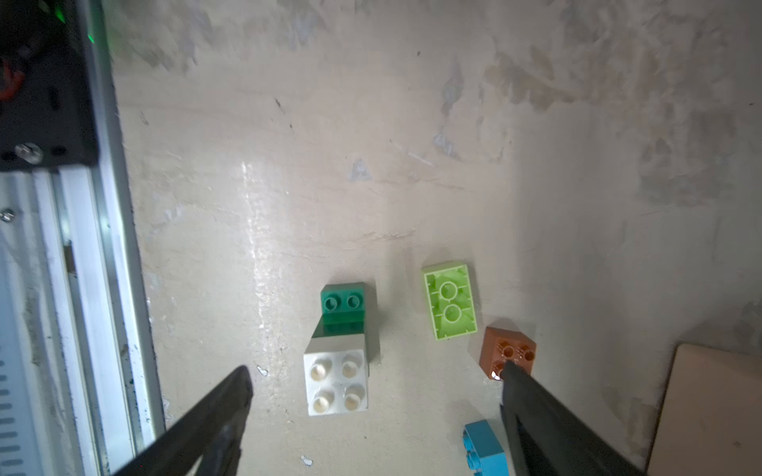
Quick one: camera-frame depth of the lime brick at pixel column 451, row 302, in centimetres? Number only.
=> 19.9
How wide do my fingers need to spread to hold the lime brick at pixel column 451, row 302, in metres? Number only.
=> 0.033
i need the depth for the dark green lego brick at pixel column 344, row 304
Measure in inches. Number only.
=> 7.7
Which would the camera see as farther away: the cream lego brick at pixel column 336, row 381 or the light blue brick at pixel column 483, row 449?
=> light blue brick
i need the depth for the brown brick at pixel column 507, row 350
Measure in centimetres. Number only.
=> 20.3
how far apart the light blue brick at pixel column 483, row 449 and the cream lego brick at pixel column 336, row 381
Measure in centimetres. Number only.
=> 14.0
